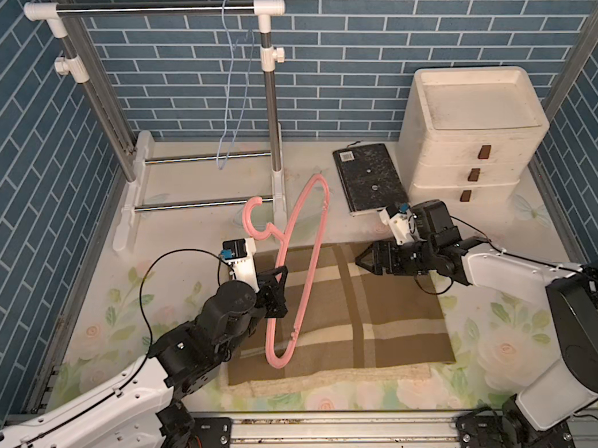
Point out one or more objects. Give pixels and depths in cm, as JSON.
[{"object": "metal clothes rack", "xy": [135, 157], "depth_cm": 113.2}, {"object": "white drawer cabinet", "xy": [470, 135], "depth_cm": 90.4}]
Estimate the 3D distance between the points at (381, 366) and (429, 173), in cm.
44.1
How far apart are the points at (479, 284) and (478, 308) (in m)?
0.303
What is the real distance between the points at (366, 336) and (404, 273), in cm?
14.8
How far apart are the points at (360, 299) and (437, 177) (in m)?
0.345
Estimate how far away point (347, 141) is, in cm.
124.9
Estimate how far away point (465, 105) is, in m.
0.982
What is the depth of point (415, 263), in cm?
79.9
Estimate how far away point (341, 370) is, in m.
0.808
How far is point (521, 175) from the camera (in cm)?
103.4
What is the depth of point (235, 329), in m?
0.595
